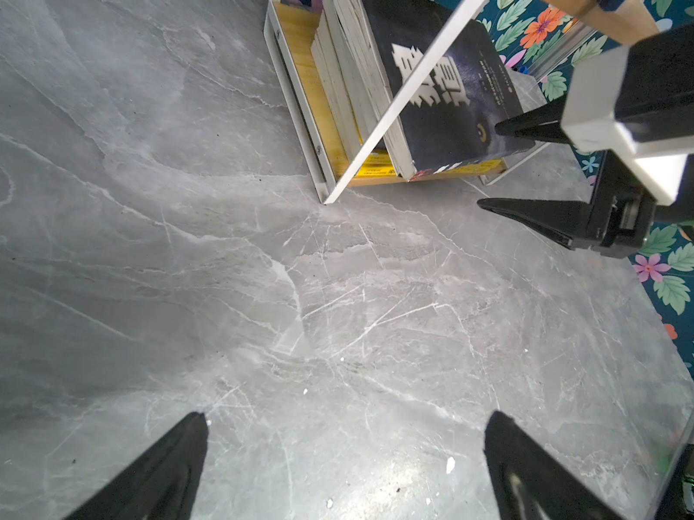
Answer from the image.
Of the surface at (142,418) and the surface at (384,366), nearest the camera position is the surface at (142,418).
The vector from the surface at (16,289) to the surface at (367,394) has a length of 24.4 centimeters.
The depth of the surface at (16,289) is 17.2 centimeters.
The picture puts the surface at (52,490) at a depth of 15.2 centimeters.
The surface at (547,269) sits 44.5 centimeters from the camera.
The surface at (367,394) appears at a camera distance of 24.9 centimeters.
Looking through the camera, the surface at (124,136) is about 22.8 centimeters away.
